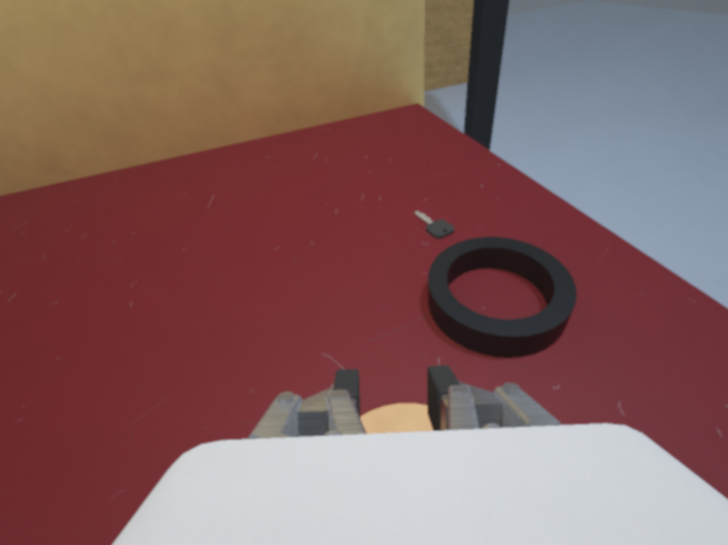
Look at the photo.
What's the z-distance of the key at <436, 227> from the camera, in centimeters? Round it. 36 cm
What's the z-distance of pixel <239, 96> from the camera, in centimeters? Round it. 54 cm
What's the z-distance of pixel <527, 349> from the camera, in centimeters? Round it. 24 cm
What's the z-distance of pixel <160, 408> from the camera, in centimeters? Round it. 25 cm
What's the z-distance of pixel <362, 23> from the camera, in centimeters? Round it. 53 cm
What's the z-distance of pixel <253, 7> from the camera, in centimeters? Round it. 48 cm
